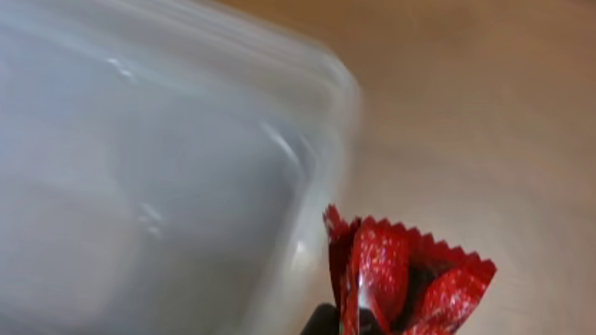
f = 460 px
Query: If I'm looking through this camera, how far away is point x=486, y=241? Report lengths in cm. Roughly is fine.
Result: 29 cm.
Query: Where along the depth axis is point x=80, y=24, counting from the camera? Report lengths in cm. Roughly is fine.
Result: 33 cm.
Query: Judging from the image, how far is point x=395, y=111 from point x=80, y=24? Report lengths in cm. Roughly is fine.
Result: 22 cm.
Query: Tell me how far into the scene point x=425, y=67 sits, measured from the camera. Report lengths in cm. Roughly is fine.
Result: 32 cm.
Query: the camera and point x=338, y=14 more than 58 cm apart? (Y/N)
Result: N.
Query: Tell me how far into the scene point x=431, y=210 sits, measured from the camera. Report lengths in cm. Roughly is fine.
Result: 30 cm.
